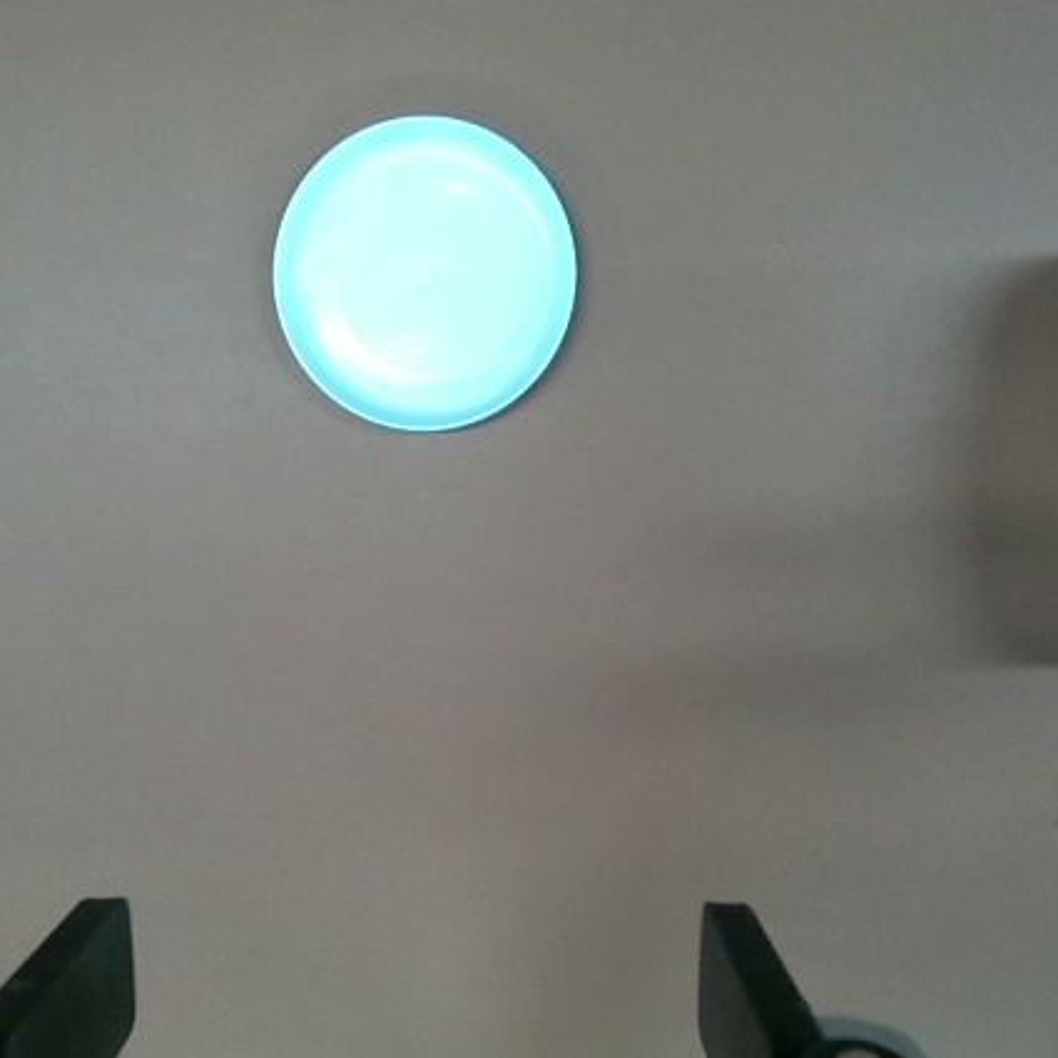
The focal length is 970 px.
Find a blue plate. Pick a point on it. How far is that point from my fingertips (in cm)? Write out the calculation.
Where the fingertips would meet: at (415, 957), depth ≈ 16.4 cm
Blue plate: at (426, 265), depth ≈ 59.7 cm
Forward = object depth − fingertip depth = 59.7 − 16.4 = 43.3 cm
Right of the fingertips ≈ -2.0 cm
Down from the fingertips ≈ -26.5 cm
Total distance = √(forward² + right² + down²) = √(43.3² + (-2.0)² + (-26.5)²) = 50.8 cm
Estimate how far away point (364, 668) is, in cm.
64.8
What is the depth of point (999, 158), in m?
0.576
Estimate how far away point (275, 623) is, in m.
0.646
